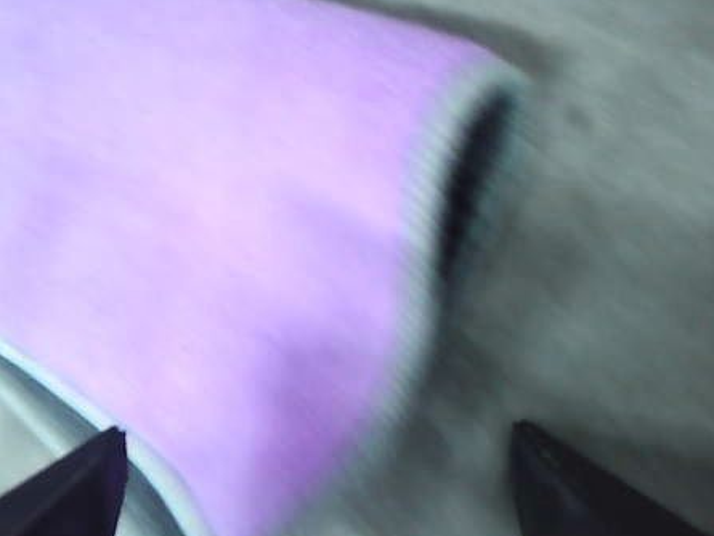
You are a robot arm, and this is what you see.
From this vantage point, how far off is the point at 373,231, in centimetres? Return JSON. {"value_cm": 12.8}
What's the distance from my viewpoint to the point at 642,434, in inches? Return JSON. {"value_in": 4.5}
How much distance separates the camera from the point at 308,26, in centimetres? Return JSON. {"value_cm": 13.9}
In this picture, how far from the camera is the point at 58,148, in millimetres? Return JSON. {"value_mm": 195}
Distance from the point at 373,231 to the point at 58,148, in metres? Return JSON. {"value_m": 0.111}
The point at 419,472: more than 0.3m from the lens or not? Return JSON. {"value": false}
